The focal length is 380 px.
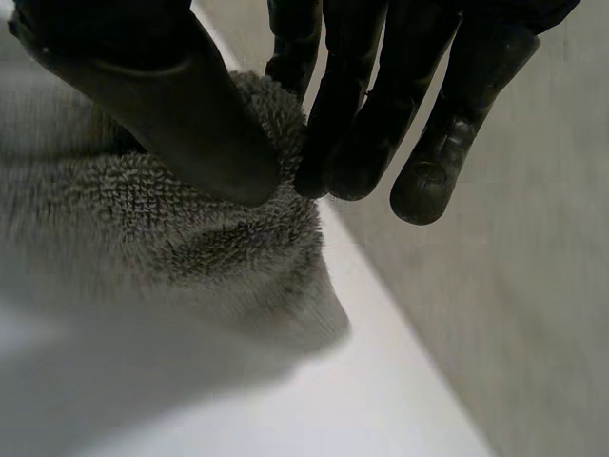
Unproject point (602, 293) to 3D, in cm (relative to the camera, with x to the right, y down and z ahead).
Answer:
(41.9, 9.5, 51.6)

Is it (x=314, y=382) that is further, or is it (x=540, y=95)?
(x=540, y=95)

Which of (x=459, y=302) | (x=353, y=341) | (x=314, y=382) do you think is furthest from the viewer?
(x=459, y=302)

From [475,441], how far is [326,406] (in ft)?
1.22

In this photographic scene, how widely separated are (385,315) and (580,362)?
27.7cm

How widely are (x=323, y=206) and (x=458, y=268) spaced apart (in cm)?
24.8

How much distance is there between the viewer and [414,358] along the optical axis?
1.876ft

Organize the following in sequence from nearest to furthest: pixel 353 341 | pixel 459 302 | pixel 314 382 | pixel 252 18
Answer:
pixel 314 382 < pixel 353 341 < pixel 459 302 < pixel 252 18

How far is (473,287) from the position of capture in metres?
0.59

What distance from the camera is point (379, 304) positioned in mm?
592

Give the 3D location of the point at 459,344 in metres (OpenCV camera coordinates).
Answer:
(0.255, 0.192, 0.602)

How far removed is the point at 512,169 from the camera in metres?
0.56

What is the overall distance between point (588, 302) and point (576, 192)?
155 mm

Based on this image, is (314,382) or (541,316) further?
(541,316)

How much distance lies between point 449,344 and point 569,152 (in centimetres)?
33.9

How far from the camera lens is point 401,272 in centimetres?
64.3

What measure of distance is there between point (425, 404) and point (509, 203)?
0.32m

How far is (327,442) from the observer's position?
0.30m

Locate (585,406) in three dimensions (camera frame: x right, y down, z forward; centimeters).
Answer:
(40.3, 25.6, 52.6)

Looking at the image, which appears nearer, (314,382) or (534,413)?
(314,382)

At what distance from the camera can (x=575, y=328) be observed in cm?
53.0

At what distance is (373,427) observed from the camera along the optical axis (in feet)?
1.21

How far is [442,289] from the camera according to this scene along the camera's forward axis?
613 mm
